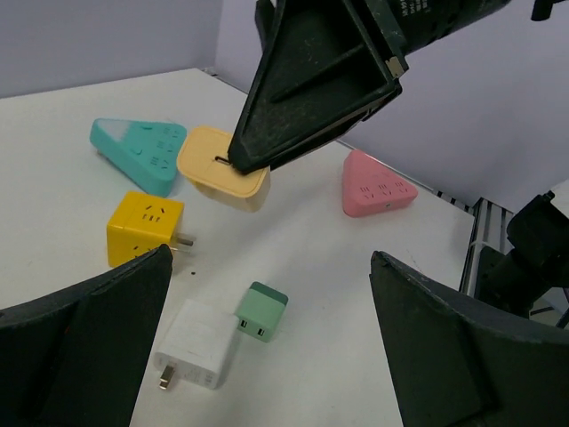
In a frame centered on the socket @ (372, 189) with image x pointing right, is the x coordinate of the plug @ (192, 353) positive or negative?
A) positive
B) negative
B)
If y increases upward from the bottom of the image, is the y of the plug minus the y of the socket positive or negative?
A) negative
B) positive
A)
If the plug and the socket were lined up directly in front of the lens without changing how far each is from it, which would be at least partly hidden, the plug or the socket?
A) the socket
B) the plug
A)
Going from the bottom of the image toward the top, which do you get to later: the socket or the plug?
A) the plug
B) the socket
B)
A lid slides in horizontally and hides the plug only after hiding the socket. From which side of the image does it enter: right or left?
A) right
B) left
A)
